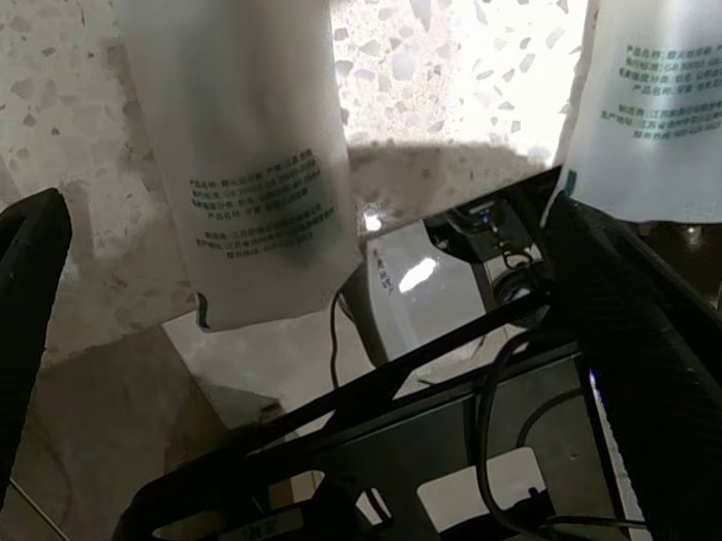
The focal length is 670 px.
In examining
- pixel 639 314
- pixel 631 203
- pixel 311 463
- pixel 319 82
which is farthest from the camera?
pixel 311 463

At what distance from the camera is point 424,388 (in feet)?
0.966

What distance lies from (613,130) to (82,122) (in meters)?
0.102

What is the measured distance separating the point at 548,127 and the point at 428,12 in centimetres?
3.7

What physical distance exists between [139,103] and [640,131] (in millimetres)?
94

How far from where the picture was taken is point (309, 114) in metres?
0.121

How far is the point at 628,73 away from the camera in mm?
129

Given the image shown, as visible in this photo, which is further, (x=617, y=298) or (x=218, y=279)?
(x=218, y=279)

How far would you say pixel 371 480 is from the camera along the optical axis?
0.306 metres

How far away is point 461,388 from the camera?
0.289 m

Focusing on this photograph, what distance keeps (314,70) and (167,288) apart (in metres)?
0.059

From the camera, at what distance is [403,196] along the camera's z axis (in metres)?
0.148

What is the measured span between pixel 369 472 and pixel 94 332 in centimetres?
18.3

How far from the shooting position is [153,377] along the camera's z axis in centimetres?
108.5

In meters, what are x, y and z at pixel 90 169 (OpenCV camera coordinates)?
(-0.054, -0.020, 0.129)

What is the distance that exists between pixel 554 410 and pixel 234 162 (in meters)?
0.222

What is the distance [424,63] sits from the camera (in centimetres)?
13.3

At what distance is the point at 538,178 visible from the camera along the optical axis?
0.508ft

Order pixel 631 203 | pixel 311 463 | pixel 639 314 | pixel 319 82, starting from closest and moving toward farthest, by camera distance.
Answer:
pixel 639 314 < pixel 319 82 < pixel 631 203 < pixel 311 463

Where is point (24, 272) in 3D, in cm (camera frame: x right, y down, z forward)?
(-4.9, 0.0, 9.3)

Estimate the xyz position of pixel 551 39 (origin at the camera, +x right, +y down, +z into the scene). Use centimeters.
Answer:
(3.6, -4.5, 13.7)

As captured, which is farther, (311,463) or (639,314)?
(311,463)
